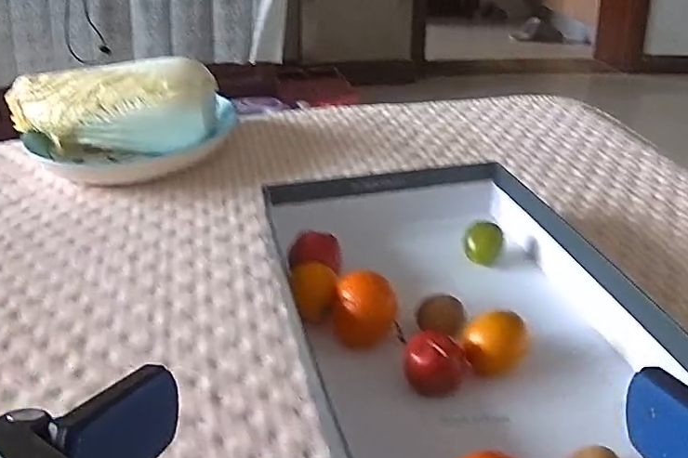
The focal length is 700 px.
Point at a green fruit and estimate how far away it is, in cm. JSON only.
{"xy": [482, 241], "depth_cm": 43.7}
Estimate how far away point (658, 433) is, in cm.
11.7
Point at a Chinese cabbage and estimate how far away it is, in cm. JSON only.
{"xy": [118, 112], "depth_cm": 55.0}
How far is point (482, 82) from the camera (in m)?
2.588
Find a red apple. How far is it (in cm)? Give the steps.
Location: (432, 361)
Opposite edges: (409, 342), (455, 388)
Span in the image = √((455 − 409)² + (388 − 342)²) = 65 px
Physical span ≈ 3.2 cm
Depth = focal length × physical span / span in the image = 700 × 3.2 / 65 = 34.5 cm
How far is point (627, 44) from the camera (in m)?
2.712
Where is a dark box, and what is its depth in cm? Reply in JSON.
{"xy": [641, 306], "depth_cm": 34.2}
